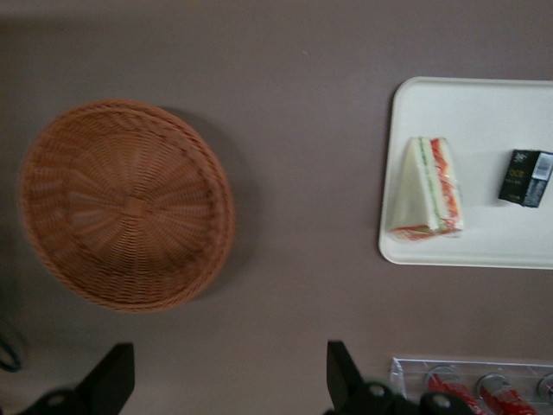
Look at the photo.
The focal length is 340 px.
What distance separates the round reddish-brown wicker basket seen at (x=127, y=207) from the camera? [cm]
It's roughly 49.2 cm from the lens.

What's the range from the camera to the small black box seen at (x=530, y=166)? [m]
Close to 0.432 m.

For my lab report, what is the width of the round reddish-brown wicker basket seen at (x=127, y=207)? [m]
Looks like 0.289 m.

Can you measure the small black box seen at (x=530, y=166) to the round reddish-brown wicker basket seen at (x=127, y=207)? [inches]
Somewhere around 21.9 in.

